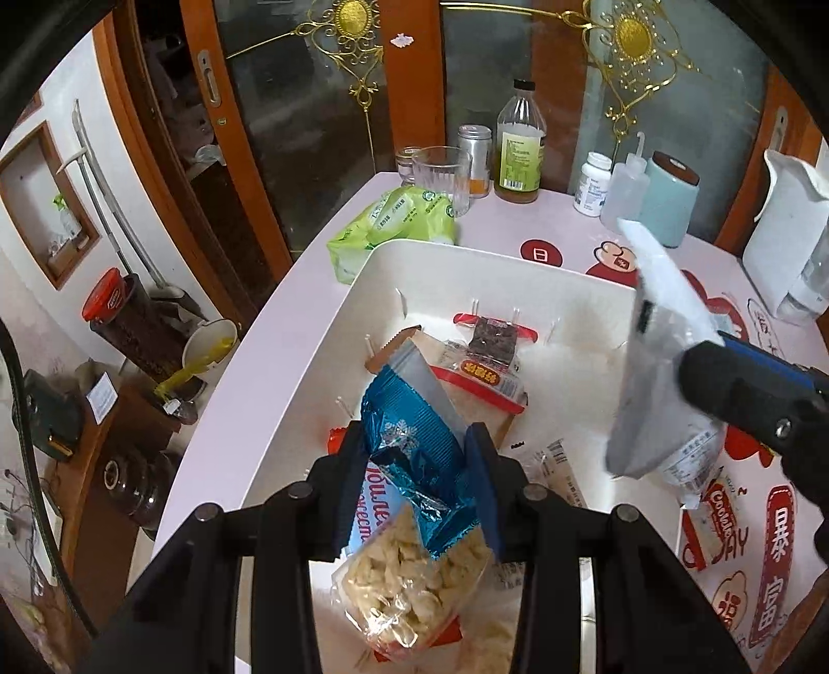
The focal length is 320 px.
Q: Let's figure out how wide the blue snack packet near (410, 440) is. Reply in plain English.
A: Measured across, the blue snack packet near (410, 440) comes to 0.036 m.
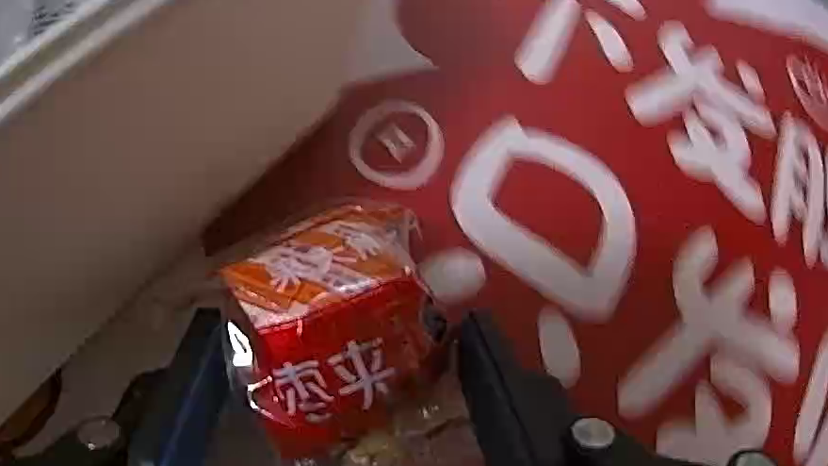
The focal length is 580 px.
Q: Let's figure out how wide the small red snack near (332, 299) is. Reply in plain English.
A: Measured across, the small red snack near (332, 299) comes to 0.035 m.
